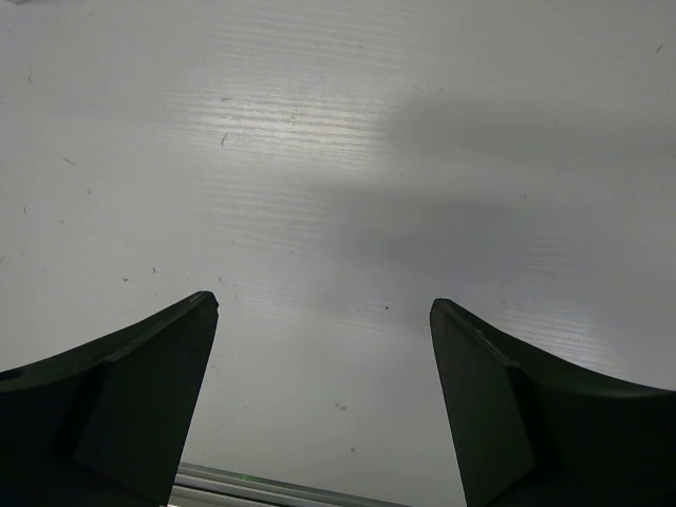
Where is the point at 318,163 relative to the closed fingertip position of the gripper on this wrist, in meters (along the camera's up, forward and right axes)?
(0.078, 0.121, -0.007)

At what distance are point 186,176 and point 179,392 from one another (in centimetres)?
20.1

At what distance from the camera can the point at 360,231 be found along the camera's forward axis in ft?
0.913

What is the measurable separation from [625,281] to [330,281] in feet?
0.631

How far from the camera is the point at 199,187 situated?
0.285 m

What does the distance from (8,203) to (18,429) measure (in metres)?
0.326

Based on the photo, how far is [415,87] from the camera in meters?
0.250

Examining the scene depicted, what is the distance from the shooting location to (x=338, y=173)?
0.270 meters

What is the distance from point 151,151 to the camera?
282mm

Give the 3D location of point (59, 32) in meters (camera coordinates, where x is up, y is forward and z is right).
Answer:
(0.148, 0.269, -0.183)

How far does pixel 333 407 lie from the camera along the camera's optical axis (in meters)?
0.317

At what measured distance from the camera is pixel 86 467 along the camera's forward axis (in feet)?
0.244

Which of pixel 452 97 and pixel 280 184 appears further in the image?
pixel 280 184

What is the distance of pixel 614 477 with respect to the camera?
5.5 cm

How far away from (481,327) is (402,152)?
0.571 feet

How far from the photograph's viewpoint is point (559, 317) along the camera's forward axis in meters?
0.276

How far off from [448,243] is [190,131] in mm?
186

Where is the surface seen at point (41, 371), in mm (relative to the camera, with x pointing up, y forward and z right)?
(-21, 77, -55)

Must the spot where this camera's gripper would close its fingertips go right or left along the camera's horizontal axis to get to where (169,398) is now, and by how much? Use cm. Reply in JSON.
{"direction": "left", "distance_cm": 3.9}

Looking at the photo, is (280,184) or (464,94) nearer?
(464,94)

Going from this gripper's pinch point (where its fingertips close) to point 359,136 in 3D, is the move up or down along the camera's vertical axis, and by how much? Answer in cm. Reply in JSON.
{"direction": "up", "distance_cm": 9.3}

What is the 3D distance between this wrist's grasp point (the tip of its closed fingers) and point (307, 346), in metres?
0.165

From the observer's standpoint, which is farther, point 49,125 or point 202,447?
point 202,447

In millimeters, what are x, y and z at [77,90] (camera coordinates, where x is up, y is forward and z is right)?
(113, 278, -176)

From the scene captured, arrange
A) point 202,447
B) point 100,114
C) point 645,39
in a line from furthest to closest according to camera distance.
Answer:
point 202,447 → point 100,114 → point 645,39

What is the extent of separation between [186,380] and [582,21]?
0.888 ft

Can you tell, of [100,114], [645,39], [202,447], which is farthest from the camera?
[202,447]
